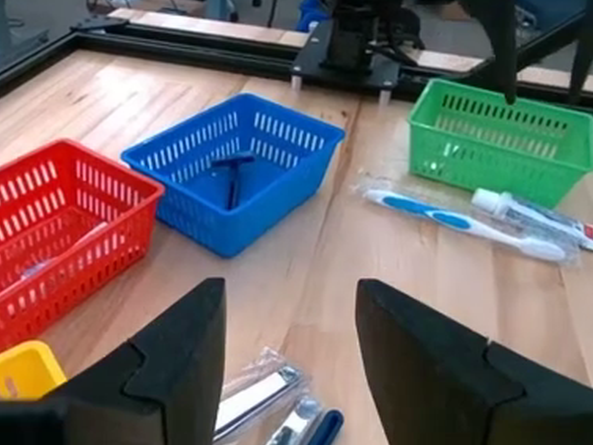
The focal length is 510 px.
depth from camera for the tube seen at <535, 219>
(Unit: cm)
It's roughly 43.1 centimetres from the lens.
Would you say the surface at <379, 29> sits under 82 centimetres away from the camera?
yes
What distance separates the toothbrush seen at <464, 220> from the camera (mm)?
That's 425 millimetres.
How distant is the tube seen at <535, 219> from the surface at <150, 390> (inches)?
Straight line: 16.8 inches.
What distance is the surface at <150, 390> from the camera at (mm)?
61 millimetres from the camera.
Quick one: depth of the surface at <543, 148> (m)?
It's roughly 0.527 metres from the lens.
